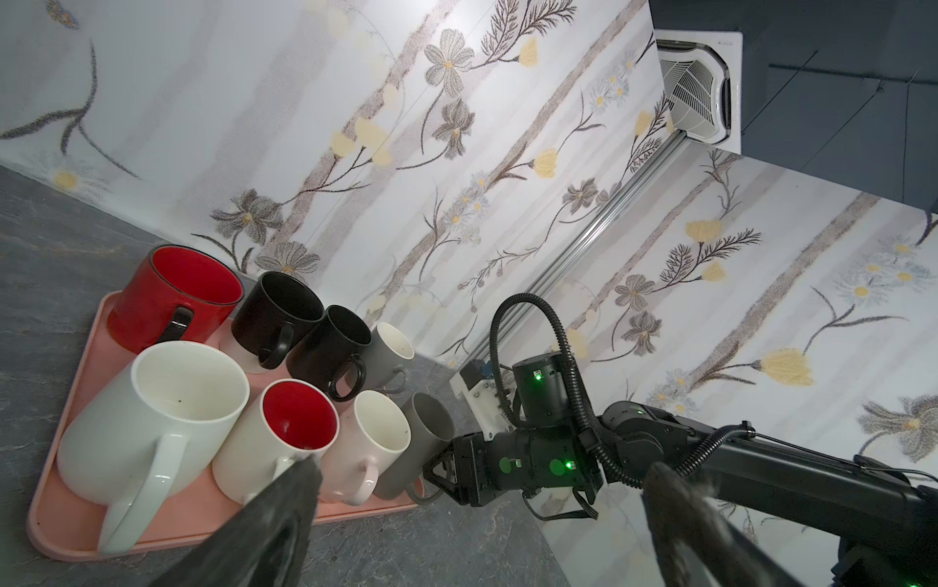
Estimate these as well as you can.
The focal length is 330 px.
wrist-cam vertical offset from the gripper axis to the handle at pixel (128, 518)	12 cm down
forward fingertip travel left to the handle at pixel (128, 518)	6 cm
viewer distance to the red mug at pixel (158, 308)	32 cm
the red mug at pixel (158, 308) left-right relation to gripper	left
gripper lateral delta to the handle at pixel (128, 518)	22 cm to the left
